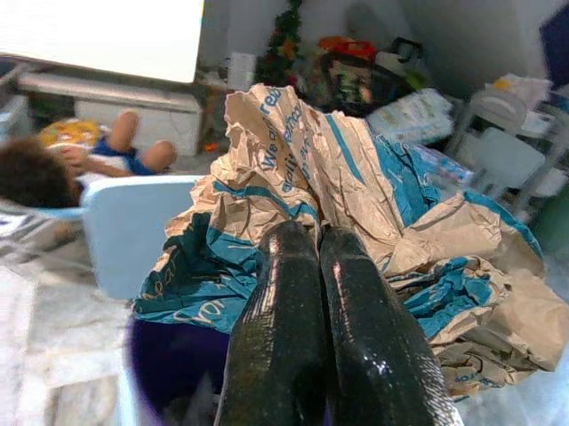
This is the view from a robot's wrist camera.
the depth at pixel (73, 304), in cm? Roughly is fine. about 98 centimetres
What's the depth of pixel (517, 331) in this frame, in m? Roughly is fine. about 0.10 metres
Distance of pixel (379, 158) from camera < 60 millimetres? no
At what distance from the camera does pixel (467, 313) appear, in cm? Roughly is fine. about 9 centimetres
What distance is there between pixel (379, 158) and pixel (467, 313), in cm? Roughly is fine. about 7 centimetres
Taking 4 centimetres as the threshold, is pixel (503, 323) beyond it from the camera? yes
